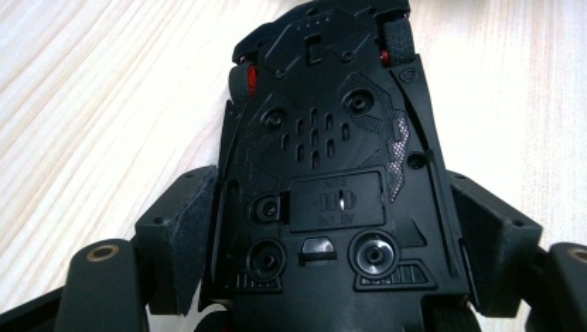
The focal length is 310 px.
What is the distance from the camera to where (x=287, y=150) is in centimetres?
8.5

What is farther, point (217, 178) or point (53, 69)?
point (53, 69)

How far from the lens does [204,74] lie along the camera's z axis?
0.480ft

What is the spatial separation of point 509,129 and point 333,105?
9.0 cm

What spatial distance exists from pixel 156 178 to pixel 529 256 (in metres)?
0.123

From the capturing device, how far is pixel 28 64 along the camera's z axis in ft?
0.502

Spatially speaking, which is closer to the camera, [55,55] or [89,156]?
[89,156]

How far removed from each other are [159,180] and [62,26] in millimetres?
112

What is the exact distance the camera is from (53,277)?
0.112 metres

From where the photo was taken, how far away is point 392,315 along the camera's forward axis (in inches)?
2.46

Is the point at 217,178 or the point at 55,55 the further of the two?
the point at 55,55

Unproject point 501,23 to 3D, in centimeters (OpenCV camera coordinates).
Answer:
(10.3, -7.1, 15.2)

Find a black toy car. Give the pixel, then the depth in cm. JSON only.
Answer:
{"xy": [321, 137], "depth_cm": 8.4}

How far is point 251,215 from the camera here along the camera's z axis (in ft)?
0.266

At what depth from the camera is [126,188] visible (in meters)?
0.125

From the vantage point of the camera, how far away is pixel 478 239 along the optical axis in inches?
2.72

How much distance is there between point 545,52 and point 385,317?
153 mm

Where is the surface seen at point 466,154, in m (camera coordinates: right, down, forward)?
(0.071, -0.005, 0.125)
